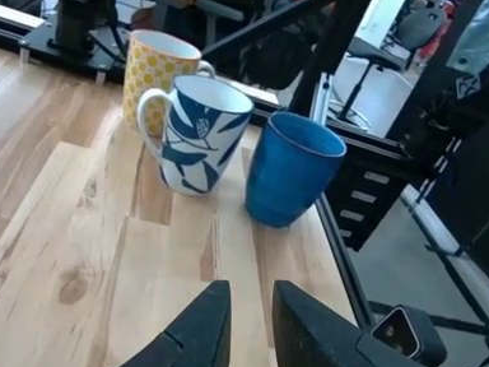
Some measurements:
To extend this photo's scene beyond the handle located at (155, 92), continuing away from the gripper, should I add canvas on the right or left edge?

Left

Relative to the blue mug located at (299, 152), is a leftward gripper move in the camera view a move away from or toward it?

Away from

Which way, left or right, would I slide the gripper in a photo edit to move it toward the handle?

Left

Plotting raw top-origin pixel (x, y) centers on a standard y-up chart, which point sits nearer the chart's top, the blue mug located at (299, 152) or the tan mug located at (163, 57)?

The blue mug

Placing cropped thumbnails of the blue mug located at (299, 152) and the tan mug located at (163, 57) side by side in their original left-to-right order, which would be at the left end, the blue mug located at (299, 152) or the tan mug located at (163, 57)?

The tan mug

